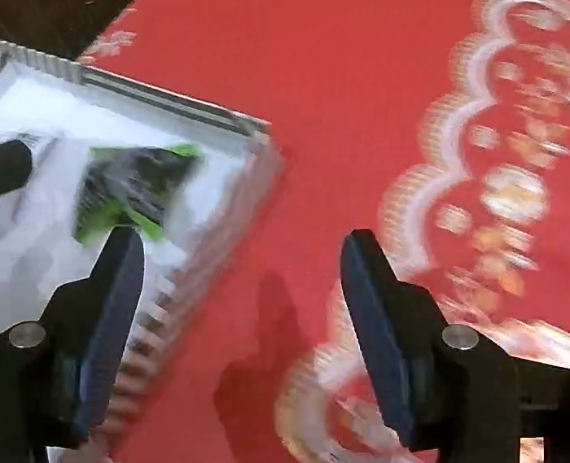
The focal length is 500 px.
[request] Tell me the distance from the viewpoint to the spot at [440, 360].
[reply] 0.081 m
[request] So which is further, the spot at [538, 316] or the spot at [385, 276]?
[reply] the spot at [538, 316]
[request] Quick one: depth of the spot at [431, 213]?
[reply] 0.213 m
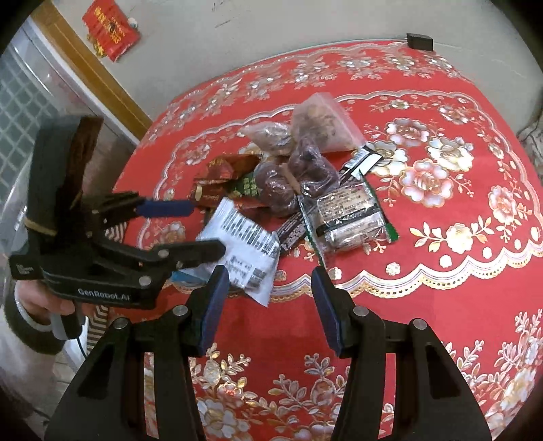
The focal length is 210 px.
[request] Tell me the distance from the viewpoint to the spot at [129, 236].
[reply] 0.299 m
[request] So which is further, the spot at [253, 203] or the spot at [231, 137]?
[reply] the spot at [231, 137]
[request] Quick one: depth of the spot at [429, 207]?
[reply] 0.149 m
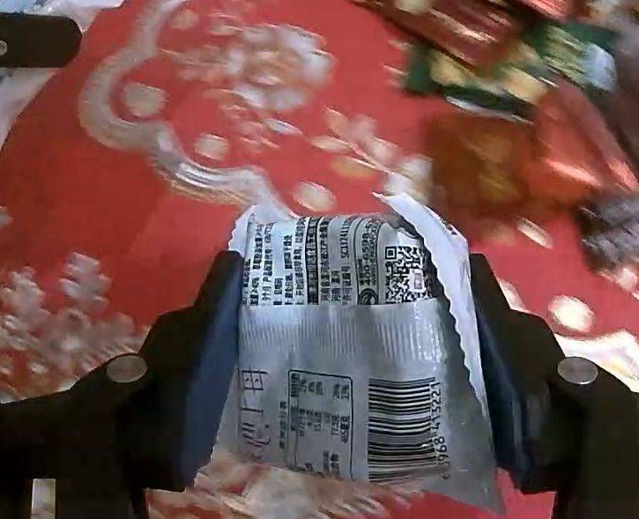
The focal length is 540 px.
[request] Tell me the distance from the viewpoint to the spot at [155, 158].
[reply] 0.221 m
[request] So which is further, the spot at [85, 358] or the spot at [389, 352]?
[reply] the spot at [85, 358]
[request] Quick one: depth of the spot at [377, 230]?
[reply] 0.106 m
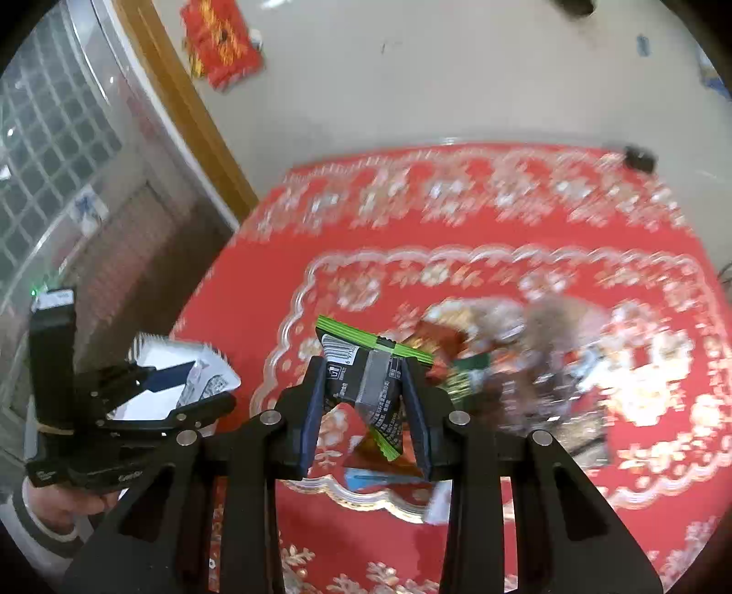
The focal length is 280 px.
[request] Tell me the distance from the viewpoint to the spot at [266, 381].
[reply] 0.281 m
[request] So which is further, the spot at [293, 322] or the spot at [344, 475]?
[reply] the spot at [293, 322]
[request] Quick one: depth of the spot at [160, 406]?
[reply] 0.299 m
